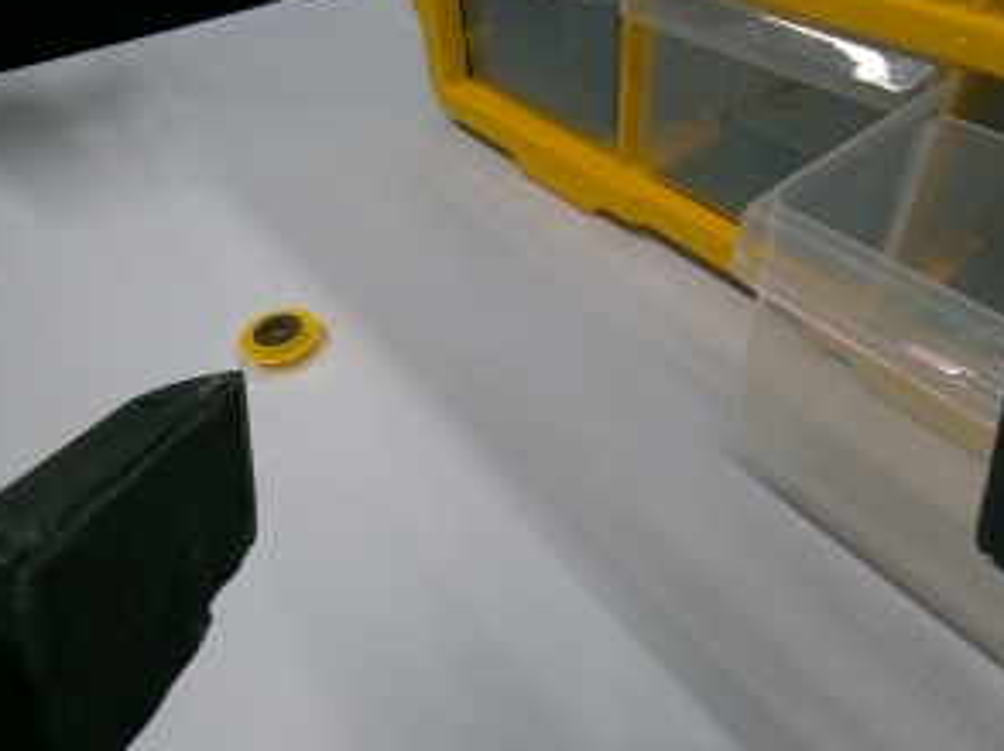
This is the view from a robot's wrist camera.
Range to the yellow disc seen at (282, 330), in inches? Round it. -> 11
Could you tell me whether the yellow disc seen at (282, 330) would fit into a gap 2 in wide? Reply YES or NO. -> YES
